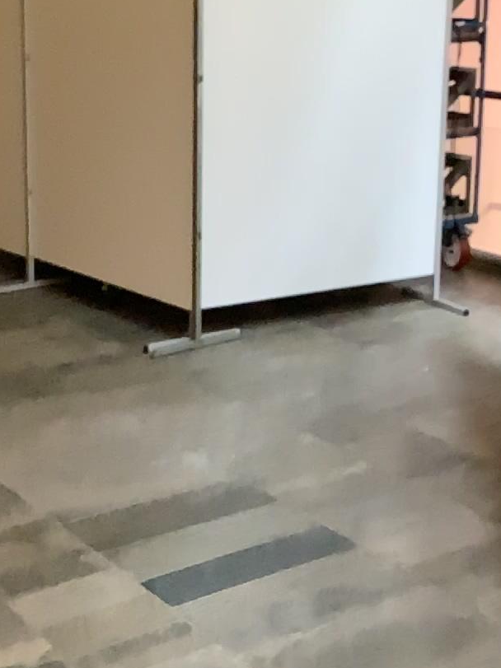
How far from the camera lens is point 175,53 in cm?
488

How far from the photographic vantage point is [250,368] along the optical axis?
4.84 metres

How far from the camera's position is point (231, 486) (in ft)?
12.6

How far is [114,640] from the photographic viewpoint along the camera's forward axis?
9.83 feet

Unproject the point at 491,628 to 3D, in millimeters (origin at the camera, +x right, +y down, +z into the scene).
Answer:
(543, 663, 3096)

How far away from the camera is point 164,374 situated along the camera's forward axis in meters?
4.72

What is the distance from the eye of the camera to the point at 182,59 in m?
4.84

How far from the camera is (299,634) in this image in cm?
305

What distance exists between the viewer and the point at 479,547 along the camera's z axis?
349 cm

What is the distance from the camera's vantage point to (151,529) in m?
3.54
